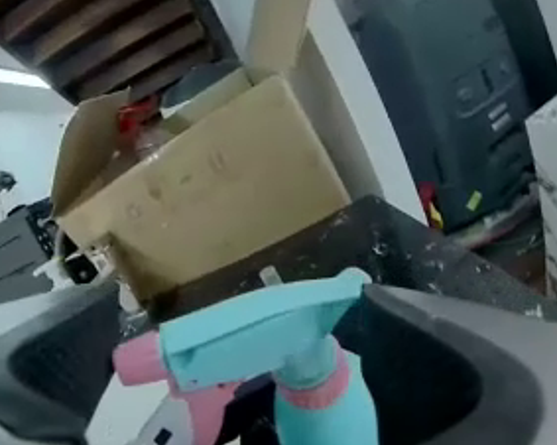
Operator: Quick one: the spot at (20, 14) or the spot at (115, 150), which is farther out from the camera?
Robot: The spot at (20, 14).
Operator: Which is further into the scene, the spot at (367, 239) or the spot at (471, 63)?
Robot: The spot at (471, 63).
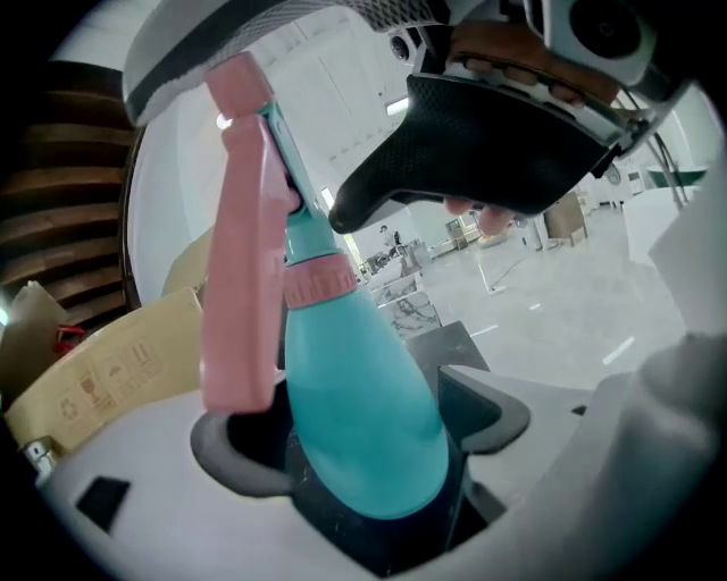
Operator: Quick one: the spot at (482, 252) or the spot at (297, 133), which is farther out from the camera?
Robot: The spot at (482, 252).
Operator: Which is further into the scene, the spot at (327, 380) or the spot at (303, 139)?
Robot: The spot at (303, 139).
